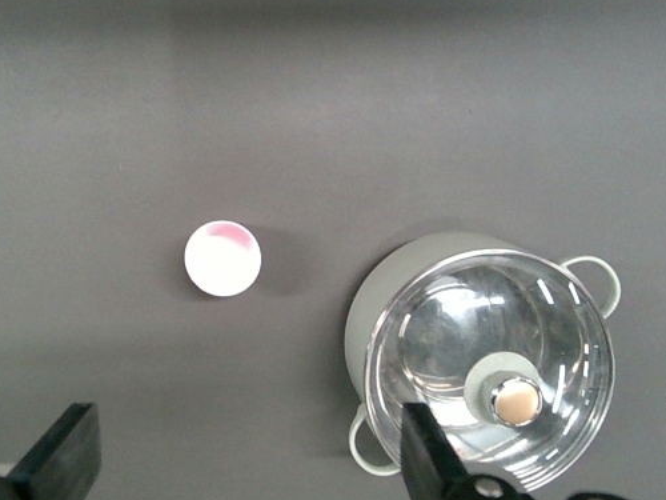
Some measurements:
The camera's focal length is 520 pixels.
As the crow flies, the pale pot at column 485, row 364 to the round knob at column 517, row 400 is 4 cm.
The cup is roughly 8 cm across.
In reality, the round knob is 4 cm wide.
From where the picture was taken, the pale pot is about 45 cm away.
